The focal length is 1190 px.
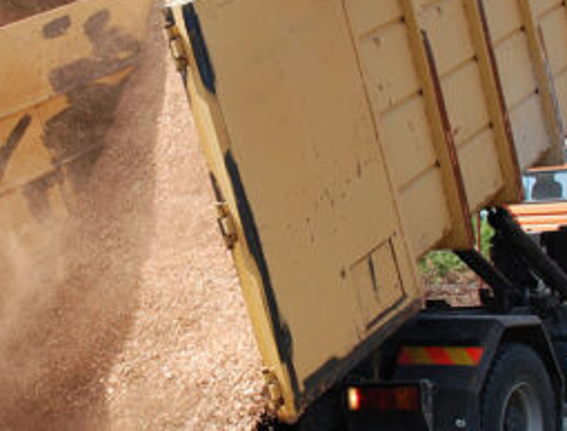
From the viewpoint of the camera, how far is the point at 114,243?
5787 mm

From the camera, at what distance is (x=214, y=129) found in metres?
4.84

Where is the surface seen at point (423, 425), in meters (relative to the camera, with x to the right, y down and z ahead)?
(0.70, 1.05, 6.11)

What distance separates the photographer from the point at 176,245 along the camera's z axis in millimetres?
5615

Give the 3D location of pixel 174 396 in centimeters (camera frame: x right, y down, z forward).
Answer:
(-47, 78, 519)

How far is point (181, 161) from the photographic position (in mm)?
5782

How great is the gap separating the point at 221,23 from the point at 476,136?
205cm

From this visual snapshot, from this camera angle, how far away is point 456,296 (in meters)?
8.52

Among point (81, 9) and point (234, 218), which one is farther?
point (81, 9)

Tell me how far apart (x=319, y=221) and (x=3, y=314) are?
169 centimetres

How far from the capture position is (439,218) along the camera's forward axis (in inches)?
243

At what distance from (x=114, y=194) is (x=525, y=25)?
2.63m

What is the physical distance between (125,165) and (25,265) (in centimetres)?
71

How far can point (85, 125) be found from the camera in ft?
20.0

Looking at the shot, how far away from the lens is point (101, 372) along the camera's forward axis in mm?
5434

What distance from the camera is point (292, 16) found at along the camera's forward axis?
5.24 m

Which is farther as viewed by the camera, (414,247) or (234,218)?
(414,247)

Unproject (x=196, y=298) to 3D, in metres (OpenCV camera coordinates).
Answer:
(-0.39, 0.38, 5.40)

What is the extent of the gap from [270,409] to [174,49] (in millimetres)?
1546

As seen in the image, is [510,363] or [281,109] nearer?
[281,109]

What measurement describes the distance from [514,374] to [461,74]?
1.70 m
